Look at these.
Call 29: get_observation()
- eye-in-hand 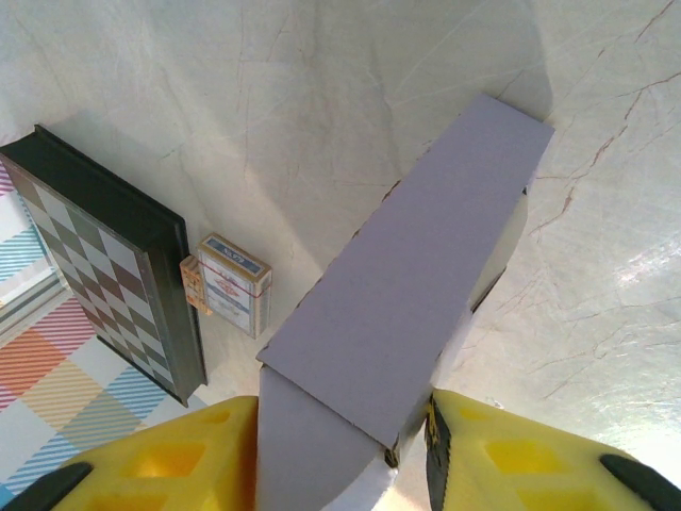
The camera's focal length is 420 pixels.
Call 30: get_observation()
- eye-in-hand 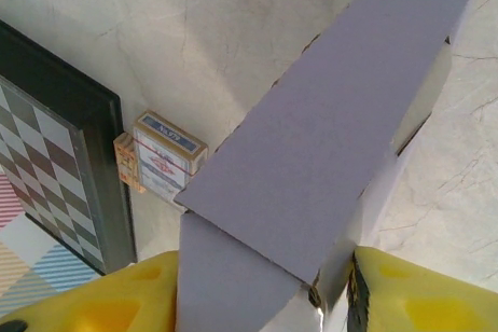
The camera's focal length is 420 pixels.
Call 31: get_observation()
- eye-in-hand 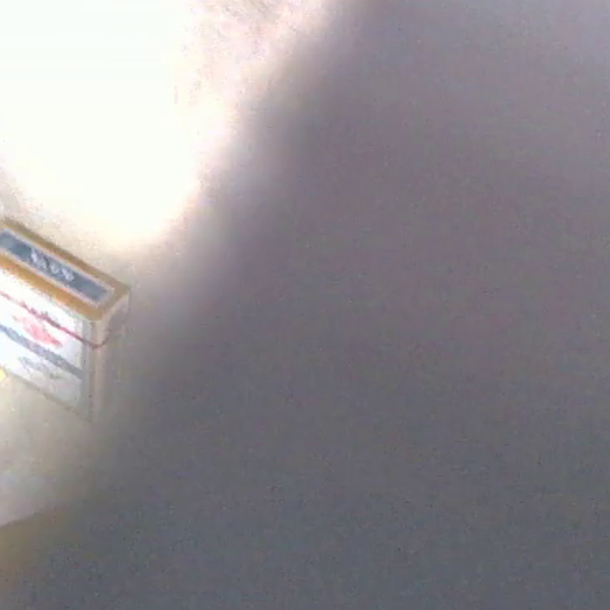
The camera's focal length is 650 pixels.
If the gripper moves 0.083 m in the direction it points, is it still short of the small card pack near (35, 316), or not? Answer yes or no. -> yes
